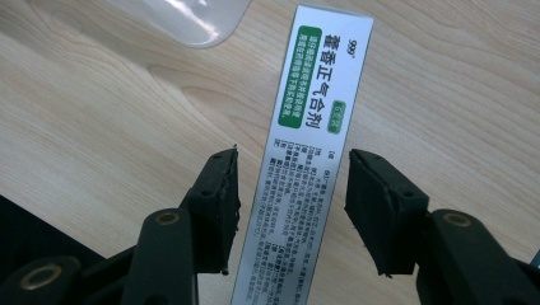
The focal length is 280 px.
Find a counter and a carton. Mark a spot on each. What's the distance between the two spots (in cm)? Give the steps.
Counter: pixel (96, 127), depth: about 19.4 cm
Carton: pixel (306, 165), depth: about 8.2 cm
Gap across the image: about 13.5 cm
Depth gap = 19.4 - 8.2 = 11.2 cm
Total distance = sqrt(gap across the image^2 + depth gap^2) = sqrt(13.5^2 + 11.2^2) = 17.5 cm
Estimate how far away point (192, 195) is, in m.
0.07
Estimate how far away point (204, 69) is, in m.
0.19
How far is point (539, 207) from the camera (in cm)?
18.8
